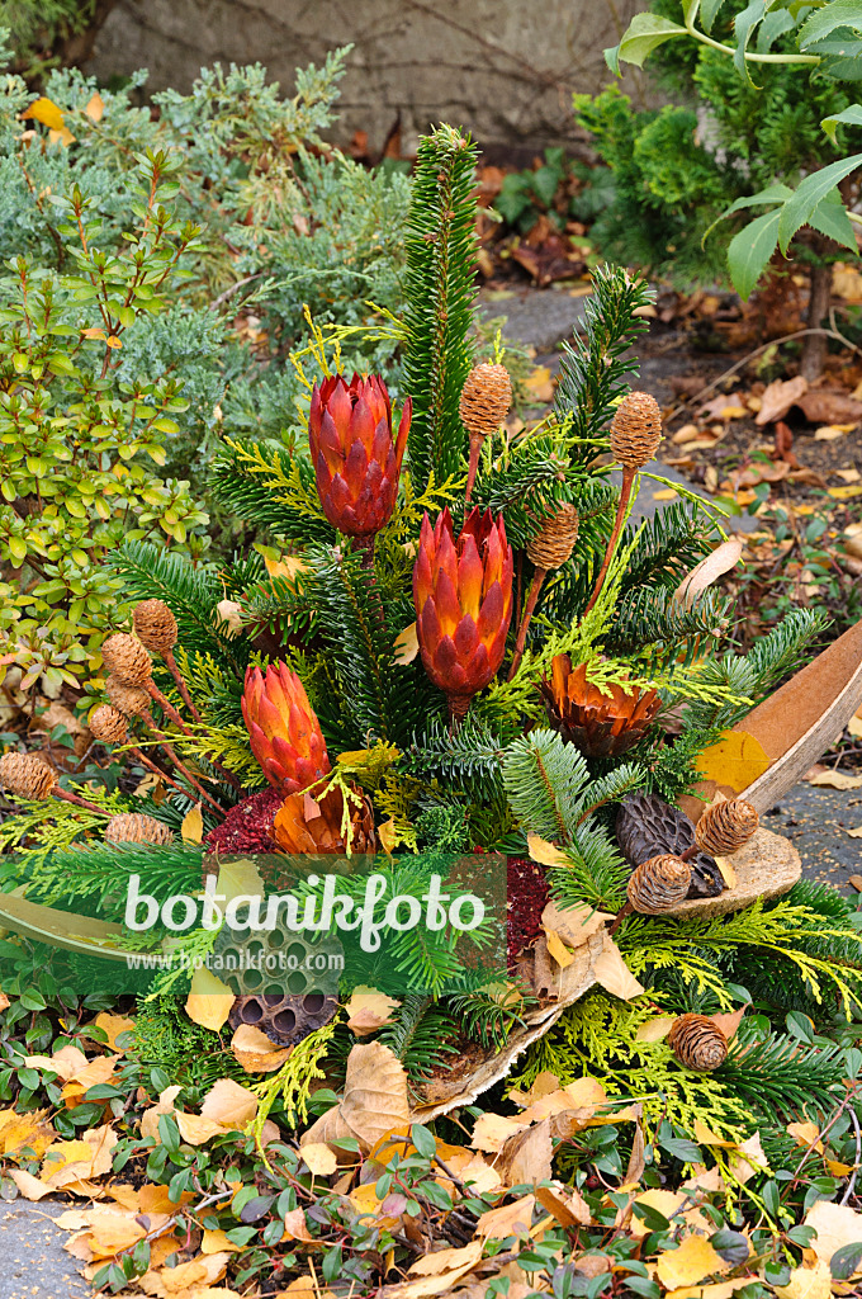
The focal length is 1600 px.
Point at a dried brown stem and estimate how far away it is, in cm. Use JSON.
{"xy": [615, 533], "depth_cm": 84.6}
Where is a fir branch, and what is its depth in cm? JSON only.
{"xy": [440, 301], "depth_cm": 85.6}
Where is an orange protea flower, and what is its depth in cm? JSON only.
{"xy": [463, 603], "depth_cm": 76.1}
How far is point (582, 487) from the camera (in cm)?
91.3
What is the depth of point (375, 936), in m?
0.824
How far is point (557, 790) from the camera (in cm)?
80.3
